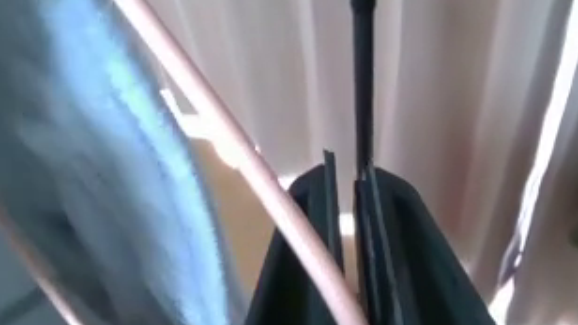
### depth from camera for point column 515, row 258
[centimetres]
Somewhere near 99.9 centimetres.

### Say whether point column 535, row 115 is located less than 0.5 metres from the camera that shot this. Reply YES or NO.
NO

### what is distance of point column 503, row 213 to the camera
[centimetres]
About 94.4 centimetres.

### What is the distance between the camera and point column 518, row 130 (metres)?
It's 0.798 metres away.

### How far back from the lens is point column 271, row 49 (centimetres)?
Point column 271, row 49 sits about 102.3 centimetres away.

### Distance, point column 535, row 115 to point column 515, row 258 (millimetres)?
About 337 millimetres apart.

